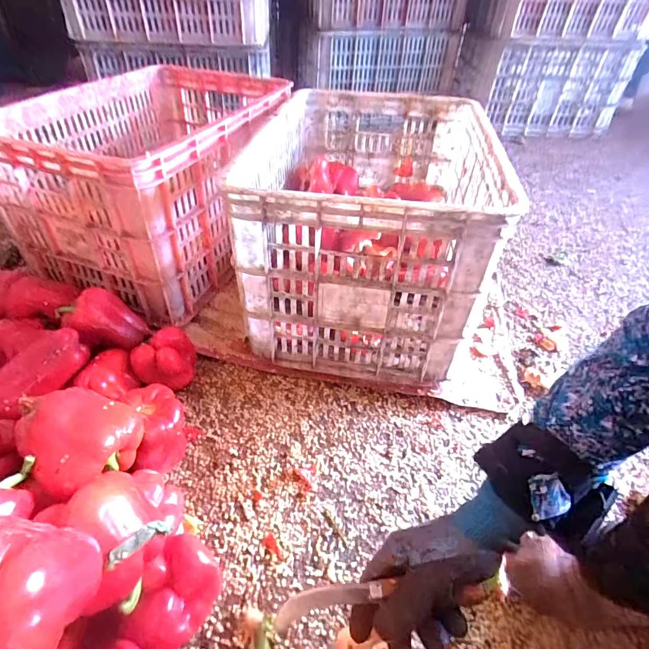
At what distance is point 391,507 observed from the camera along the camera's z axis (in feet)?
1.659

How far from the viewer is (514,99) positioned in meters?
1.505

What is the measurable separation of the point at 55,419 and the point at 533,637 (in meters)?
0.530

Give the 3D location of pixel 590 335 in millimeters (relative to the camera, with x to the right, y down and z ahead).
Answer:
(485, 20, 761)

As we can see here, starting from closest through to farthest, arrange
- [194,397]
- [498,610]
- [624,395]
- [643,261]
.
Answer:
[624,395]
[498,610]
[194,397]
[643,261]

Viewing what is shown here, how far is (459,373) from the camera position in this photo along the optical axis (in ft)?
2.158

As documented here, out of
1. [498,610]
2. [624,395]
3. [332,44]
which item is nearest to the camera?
[624,395]

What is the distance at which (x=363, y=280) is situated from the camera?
20.38 inches

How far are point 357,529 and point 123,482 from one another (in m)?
0.271

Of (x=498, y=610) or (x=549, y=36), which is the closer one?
(x=498, y=610)

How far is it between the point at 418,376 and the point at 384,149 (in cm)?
54.5

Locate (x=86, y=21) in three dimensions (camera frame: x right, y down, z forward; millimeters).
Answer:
(-626, -795, 1052)

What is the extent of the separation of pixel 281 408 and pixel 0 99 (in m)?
2.249

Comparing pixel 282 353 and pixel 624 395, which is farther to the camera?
pixel 282 353

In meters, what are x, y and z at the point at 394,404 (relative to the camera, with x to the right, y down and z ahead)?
(0.106, 0.122, 0.620)

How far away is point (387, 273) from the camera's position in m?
0.508

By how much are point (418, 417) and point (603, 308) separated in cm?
49.0

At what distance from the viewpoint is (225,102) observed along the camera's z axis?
1.157 meters

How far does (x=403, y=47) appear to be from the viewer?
1.385 meters

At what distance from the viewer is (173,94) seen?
3.195 ft

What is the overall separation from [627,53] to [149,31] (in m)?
1.523

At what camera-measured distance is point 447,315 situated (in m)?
0.534

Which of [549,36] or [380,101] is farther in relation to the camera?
[549,36]
